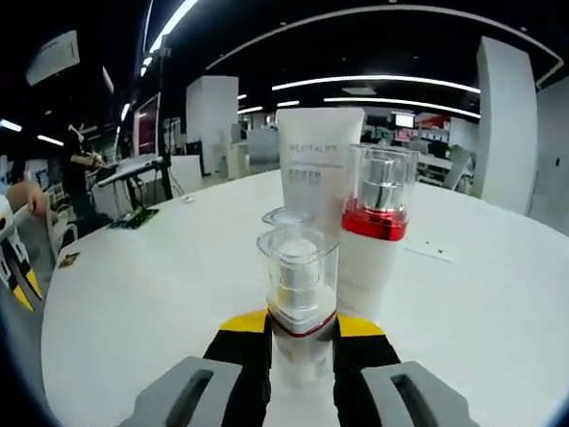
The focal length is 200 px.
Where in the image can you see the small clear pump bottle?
(297, 302)

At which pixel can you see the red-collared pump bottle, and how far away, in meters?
[372, 235], 0.098 meters

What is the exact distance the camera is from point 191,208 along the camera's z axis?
514mm

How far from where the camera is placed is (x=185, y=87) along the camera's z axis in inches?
167.84

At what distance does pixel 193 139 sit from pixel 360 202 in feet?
16.79

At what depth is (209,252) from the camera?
31.6 cm

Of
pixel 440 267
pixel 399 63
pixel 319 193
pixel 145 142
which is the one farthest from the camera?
pixel 399 63

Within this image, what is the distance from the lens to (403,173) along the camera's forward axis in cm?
9.0

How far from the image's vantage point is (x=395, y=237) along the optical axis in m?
0.09

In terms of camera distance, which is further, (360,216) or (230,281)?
(230,281)

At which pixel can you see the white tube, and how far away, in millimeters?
(316,187), 127 millimeters

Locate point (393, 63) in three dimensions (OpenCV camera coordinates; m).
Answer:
(2.182, -3.172, 2.934)

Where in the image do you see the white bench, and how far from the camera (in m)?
(152, 307), 0.196 m

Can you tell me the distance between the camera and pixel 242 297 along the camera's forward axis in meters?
0.22

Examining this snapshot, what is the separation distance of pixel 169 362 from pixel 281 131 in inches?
8.83

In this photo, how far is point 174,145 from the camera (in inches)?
194.51

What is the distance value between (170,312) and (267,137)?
9.293 ft

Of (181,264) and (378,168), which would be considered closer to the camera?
(378,168)

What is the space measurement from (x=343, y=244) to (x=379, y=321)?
13.2 cm

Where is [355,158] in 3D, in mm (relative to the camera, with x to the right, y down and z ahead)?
(38, -30, 102)

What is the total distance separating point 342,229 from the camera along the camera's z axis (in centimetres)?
11.1
